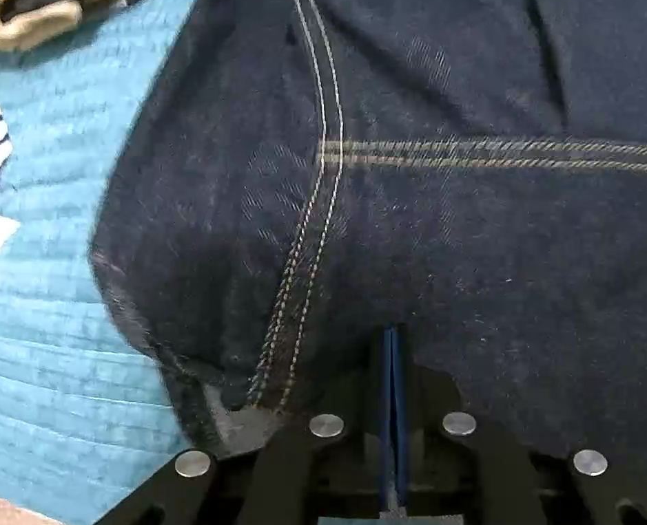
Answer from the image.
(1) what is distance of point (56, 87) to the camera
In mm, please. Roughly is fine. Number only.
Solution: 195
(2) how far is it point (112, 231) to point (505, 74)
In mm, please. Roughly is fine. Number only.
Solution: 166
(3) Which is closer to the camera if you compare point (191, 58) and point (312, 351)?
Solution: point (312, 351)
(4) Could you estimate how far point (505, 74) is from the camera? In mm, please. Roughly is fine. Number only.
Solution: 150
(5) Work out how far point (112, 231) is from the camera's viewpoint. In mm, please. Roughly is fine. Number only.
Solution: 145
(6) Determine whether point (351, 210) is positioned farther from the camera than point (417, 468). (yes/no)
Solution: Yes.
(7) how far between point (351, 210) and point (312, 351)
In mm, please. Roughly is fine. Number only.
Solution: 50
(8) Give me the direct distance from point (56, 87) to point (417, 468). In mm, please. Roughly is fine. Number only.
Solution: 253
